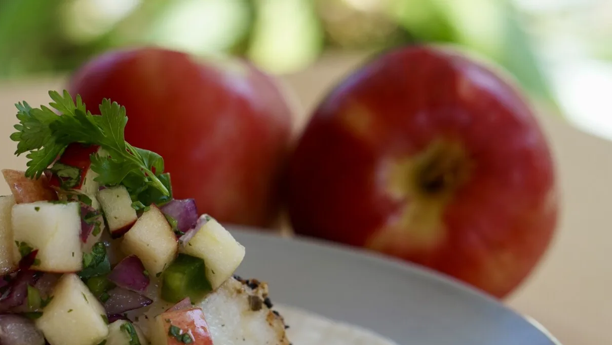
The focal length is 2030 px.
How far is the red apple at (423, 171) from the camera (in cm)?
58.9
